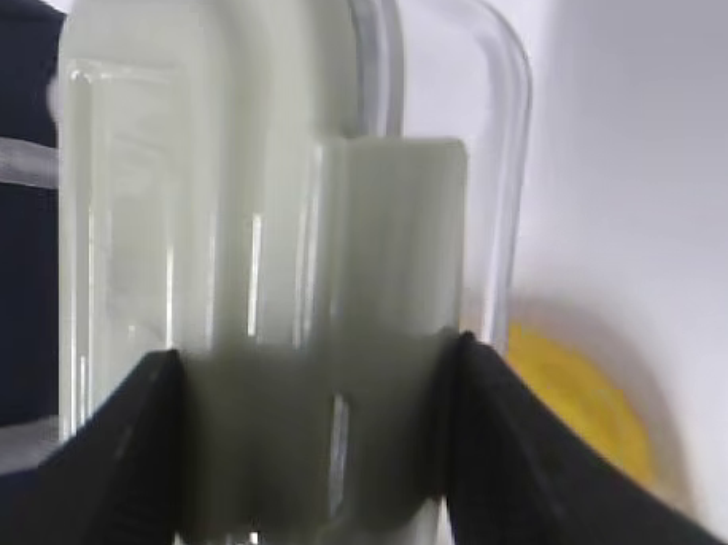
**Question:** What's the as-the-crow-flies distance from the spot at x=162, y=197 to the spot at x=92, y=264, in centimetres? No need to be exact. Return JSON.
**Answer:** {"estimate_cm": 3}

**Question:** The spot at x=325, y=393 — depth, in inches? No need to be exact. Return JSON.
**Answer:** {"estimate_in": 4}

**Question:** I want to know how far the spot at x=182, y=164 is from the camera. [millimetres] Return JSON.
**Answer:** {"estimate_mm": 107}

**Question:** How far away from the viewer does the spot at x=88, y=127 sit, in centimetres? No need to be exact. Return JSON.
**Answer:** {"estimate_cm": 13}

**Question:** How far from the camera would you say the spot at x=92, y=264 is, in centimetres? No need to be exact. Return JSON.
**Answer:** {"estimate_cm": 13}

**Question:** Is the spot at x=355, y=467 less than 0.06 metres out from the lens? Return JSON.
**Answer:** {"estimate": false}

